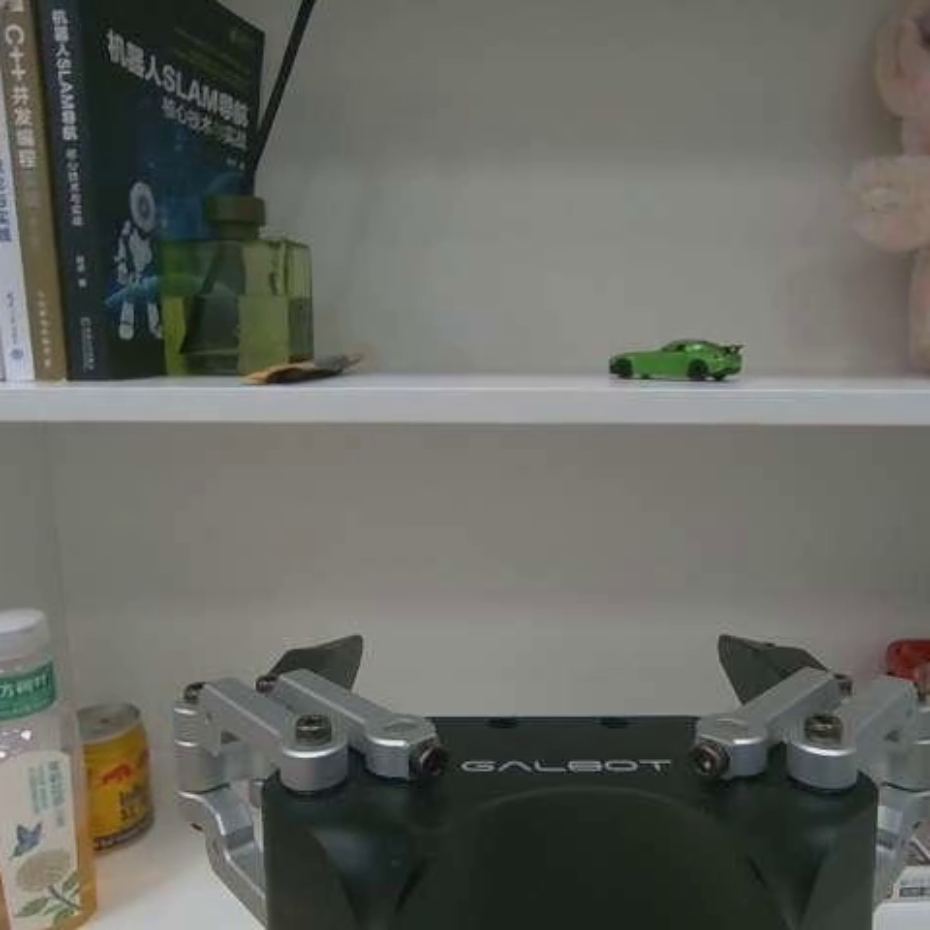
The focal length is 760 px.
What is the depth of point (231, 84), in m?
0.55
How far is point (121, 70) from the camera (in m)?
0.45
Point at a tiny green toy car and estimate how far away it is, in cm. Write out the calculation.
Pixel: (677, 361)
Edges: (609, 360), (743, 360)
Size in the image = 743 - 609 = 134 px
Actual size ≈ 8.1 cm
Distance from the camera = focal length × actual size / size in the image = 760 × 8.1 / 134 = 45.9 cm
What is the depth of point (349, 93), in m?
0.59
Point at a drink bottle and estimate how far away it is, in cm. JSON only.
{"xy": [22, 795], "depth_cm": 44.8}
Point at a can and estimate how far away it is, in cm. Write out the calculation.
Pixel: (119, 772)
Edges: (110, 705), (124, 841)
Size in the image = √((124 - 110)² + (841 - 705)²) = 137 px
Actual size ≈ 10.0 cm
Distance from the camera = focal length × actual size / size in the image = 760 × 10.0 / 137 = 55.5 cm
